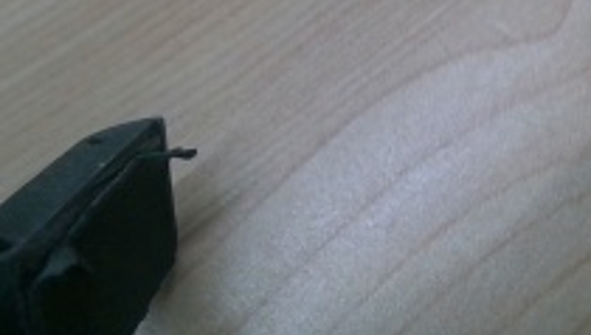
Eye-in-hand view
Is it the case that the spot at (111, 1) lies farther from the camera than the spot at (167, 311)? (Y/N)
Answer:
Y
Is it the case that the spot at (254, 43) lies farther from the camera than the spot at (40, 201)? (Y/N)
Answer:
Y
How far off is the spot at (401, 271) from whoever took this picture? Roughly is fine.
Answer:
4 inches
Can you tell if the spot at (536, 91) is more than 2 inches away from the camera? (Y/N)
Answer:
Y
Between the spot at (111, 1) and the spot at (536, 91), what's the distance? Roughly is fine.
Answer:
3 inches
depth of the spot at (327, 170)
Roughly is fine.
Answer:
4 inches
